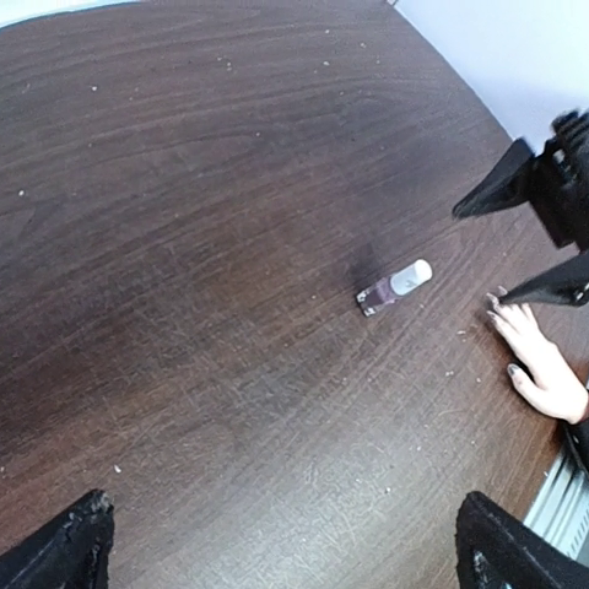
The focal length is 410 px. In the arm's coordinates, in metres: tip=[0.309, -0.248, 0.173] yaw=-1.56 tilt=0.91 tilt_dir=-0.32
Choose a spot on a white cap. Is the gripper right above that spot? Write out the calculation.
White cap: pixel (416, 273)
Going straight down, the gripper lands at: (182, 493)
Gap right in the picture ≈ 0.142 m
Gap up in the picture ≈ 0.150 m
Picture right, in the arm's axes = (cos(yaw), sin(yaw)) = (cos(-1.56), sin(-1.56)) = (0.011, -1.000)
Picture up, in the arm's axes = (-sin(yaw), cos(yaw)) = (1.000, 0.011)
Move = gap right * picture right + gap up * picture up = 0.142 * (0.011, -1.000) + 0.150 * (1.000, 0.011) = (0.152, -0.140) m
Target = tip + move = (0.309, -0.248) + (0.152, -0.140) = (0.461, -0.388) m
Length of the move = sqrt(0.152^2 + (-0.140)^2) = 0.207 m
Lined up (within 0.02 m)? 0.207 >= 0.02, so no
